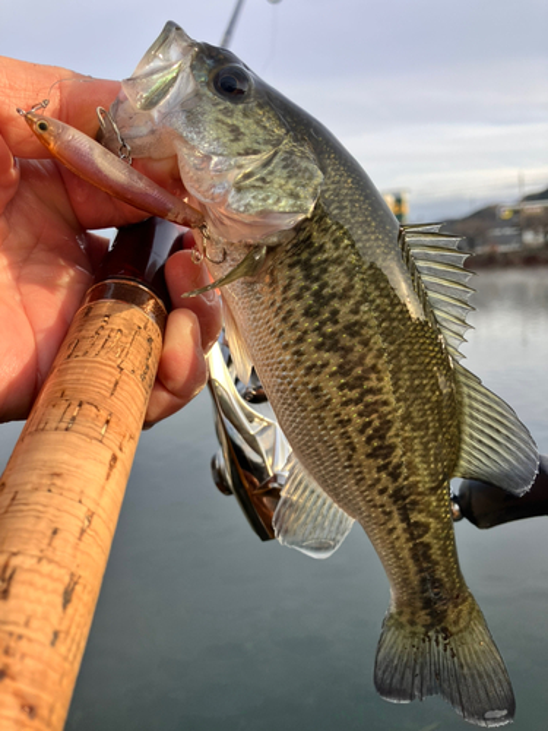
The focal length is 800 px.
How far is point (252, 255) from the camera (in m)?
0.221
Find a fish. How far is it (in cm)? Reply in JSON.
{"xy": [342, 350], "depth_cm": 22.4}
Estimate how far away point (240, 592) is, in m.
0.399
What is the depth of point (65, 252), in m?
0.263
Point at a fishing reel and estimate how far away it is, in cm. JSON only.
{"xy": [246, 443], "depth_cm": 32.1}
